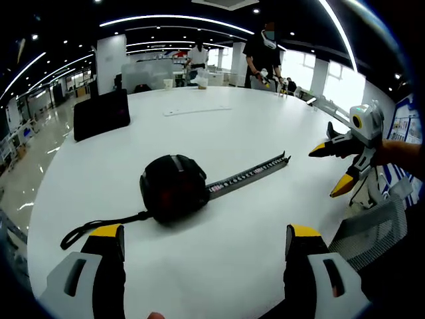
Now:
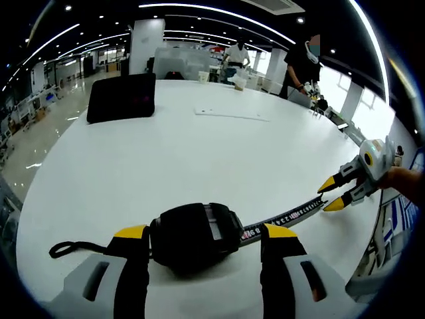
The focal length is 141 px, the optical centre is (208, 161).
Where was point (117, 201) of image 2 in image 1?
[113, 188]
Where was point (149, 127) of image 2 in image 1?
[129, 135]
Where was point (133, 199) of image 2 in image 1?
[125, 183]
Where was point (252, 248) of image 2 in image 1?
[224, 199]
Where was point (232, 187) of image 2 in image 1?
[201, 160]
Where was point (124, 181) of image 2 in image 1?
[116, 173]
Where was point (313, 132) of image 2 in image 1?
[278, 110]
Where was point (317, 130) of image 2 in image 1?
[282, 108]
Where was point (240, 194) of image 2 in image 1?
[208, 163]
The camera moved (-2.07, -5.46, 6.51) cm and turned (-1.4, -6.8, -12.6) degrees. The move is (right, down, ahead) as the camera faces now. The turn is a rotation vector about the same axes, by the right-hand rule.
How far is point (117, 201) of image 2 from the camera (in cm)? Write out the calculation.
In image 1: (113, 188)
Lens distortion: too large to triangulate
Depth by eye ≈ 18.1 cm
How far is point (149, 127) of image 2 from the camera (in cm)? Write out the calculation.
In image 1: (129, 135)
Lens distortion: too large to triangulate
Depth by eye ≈ 34.1 cm
